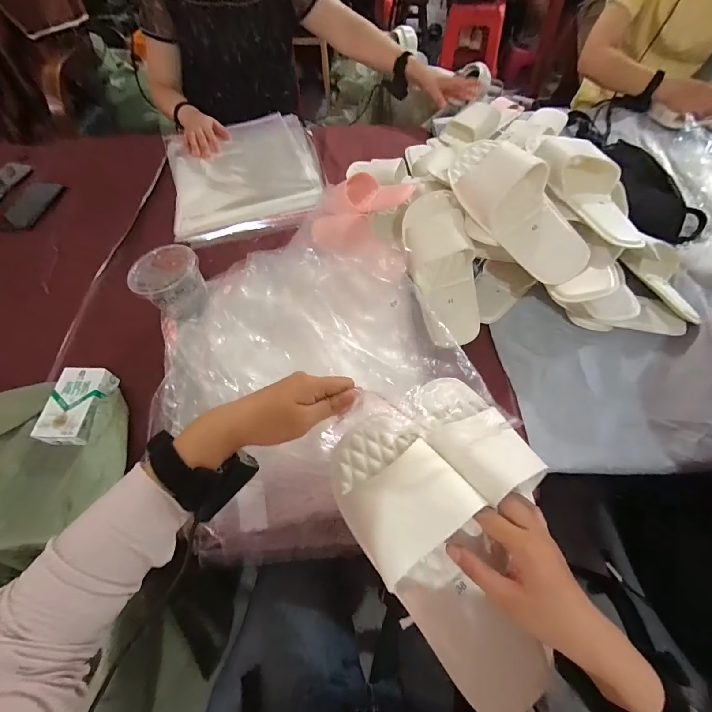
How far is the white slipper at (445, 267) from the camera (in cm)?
59.7
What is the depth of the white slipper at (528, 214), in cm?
56.2
